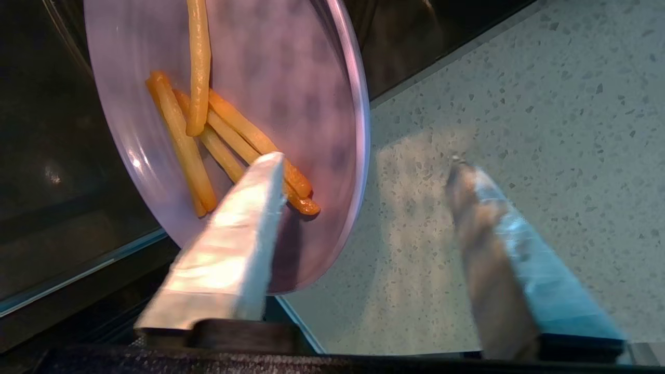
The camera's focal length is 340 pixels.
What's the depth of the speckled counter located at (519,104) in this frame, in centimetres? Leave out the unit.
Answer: 17.6
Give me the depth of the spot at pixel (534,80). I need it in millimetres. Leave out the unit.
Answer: 168
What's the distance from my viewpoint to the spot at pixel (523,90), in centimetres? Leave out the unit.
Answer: 17.3
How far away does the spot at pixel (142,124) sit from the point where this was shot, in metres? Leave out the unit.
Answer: 0.209
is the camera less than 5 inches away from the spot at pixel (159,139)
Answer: No.
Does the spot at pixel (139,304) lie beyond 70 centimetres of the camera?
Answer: No.
